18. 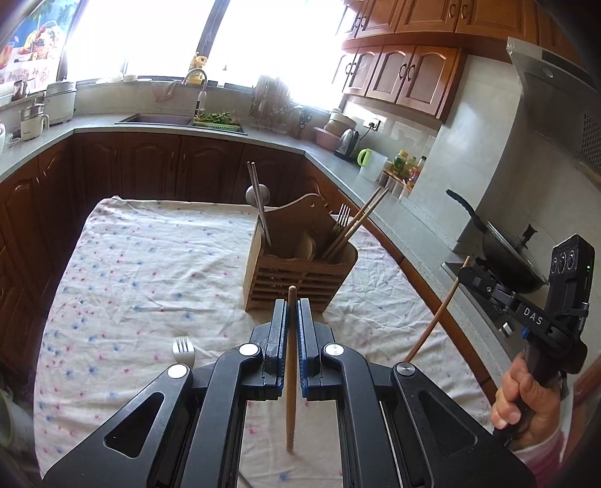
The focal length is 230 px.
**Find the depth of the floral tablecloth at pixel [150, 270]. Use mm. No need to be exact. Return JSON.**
{"value_mm": 345}

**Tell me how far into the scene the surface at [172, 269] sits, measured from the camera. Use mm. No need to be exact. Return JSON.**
{"value_mm": 366}

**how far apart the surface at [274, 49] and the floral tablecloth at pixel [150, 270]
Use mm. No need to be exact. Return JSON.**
{"value_mm": 1937}

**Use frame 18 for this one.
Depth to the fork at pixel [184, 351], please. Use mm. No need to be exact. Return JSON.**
{"value_mm": 252}

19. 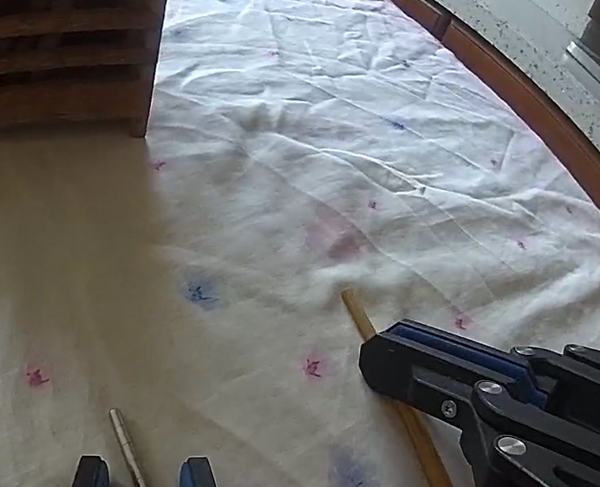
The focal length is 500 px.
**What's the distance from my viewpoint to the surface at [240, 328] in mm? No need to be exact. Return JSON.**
{"value_mm": 153}

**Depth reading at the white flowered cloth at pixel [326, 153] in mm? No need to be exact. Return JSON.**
{"value_mm": 232}

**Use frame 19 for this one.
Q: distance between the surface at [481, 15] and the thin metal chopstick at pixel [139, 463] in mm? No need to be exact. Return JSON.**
{"value_mm": 462}

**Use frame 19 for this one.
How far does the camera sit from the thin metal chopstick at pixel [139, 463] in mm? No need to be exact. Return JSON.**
{"value_mm": 113}

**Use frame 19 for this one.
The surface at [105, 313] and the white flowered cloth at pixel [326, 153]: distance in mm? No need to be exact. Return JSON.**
{"value_mm": 132}

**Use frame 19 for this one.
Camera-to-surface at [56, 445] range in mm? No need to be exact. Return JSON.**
{"value_mm": 108}

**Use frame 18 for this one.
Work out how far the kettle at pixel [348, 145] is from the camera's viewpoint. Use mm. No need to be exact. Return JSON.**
{"value_mm": 1392}

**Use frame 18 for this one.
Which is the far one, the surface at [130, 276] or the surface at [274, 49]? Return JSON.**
{"value": "surface at [274, 49]"}

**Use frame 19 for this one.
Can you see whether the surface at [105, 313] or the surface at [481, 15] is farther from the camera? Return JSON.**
{"value": "surface at [481, 15]"}

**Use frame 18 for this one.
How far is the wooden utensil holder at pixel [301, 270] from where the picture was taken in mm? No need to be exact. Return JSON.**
{"value_mm": 319}

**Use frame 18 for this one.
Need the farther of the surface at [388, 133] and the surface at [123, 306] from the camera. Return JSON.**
{"value": "surface at [388, 133]"}

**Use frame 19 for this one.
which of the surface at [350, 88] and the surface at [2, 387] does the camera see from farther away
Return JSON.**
{"value": "surface at [350, 88]"}

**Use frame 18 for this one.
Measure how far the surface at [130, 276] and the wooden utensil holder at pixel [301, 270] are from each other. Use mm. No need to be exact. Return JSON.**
{"value_mm": 281}

